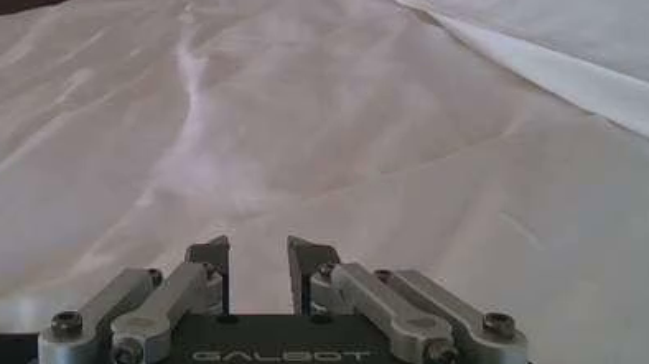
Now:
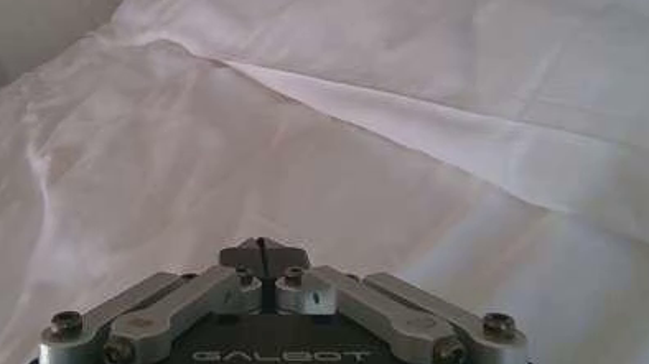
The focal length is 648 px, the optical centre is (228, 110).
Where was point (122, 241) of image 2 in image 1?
[283, 179]
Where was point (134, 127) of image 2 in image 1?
[315, 58]
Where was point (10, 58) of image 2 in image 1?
out of view
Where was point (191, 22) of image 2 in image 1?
out of view
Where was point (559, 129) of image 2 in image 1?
out of view
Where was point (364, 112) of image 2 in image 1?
out of view
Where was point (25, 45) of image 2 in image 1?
out of view
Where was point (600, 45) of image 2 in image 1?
out of view
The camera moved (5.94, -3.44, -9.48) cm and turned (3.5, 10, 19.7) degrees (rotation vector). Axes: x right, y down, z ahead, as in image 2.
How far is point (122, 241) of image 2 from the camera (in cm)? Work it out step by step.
Same point in image 1: (283, 179)
Lens distortion: small
Without the rotation = (283, 179) rotated by (-3.5, -10, -19.7) degrees = (199, 215)
Disparity in x = 199 - 122 = 77 px
Pixels from centre = 199 - 228 = -29 px
Depth = (focal length × move right - pixels from centre × move ahead) / disparity = (648 × 5.94 - (-29) × (-9.48)) / 77 = (3849.12 - 274.92) / 77 = 3574.2 / 77 = 46.4 cm
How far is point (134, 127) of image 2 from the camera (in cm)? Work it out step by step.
Same point in image 1: (315, 58)
Lens distortion: small
Without the rotation = (315, 58) rotated by (-3.5, -10, -19.7) degrees = (188, 90)
Disparity in x = 188 - 134 = 54 px
Pixels from centre = 188 - 228 = -40 px
Depth = (focal length × move right - pixels from centre × move ahead) / disparity = (648 × 5.94 - (-40) × (-9.48)) / 54 = (3849.12 - 379.2) / 54 = 3469.92 / 54 = 64.3 cm
